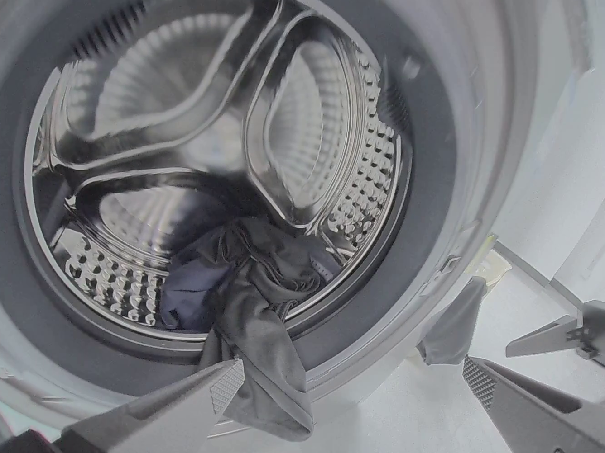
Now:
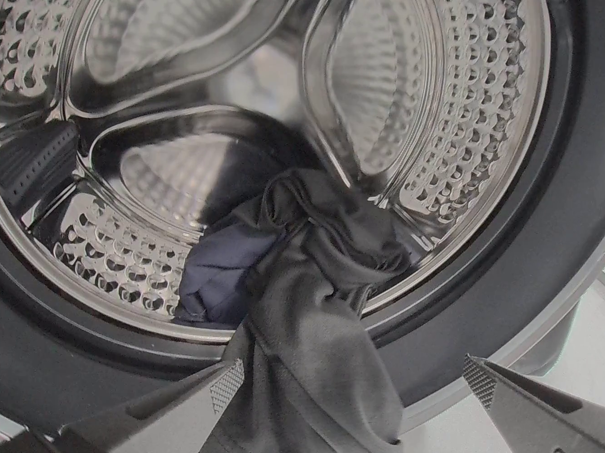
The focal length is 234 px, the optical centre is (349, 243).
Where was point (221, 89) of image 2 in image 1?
[181, 156]
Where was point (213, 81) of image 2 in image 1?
[174, 150]
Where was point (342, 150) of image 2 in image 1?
[277, 192]
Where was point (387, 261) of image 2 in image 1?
[304, 284]
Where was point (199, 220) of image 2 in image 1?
[166, 249]
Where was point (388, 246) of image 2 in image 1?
[304, 274]
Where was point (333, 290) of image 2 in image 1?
[268, 304]
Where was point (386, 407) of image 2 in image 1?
[294, 370]
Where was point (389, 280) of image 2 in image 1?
[305, 296]
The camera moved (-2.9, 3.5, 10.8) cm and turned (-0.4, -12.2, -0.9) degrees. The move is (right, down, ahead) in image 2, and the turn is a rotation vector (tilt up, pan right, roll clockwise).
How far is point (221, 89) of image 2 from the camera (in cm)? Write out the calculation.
Match in image 1: (181, 156)
Lens distortion: too large to triangulate
Depth ≈ 20.3 cm
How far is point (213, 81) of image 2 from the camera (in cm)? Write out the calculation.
Match in image 1: (174, 150)
Lens distortion: too large to triangulate
Depth ≈ 19.4 cm
